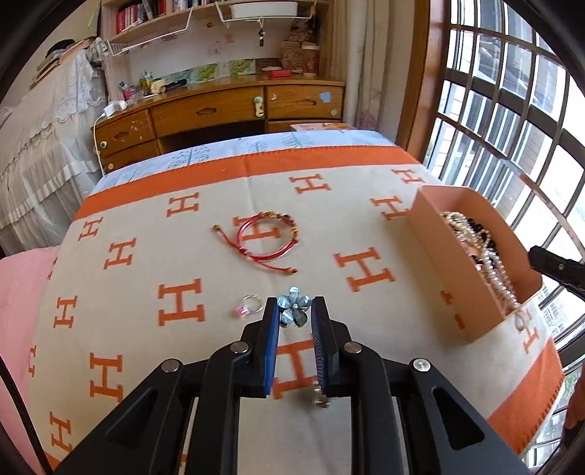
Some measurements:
- the surface at column 212, row 159 depth value (cm): 36.8
- distant one of the surface at column 293, row 142, the surface at column 354, row 381: surface at column 293, row 142
- the surface at column 444, row 338 vs the surface at column 277, row 397 closest: surface at column 277, row 397
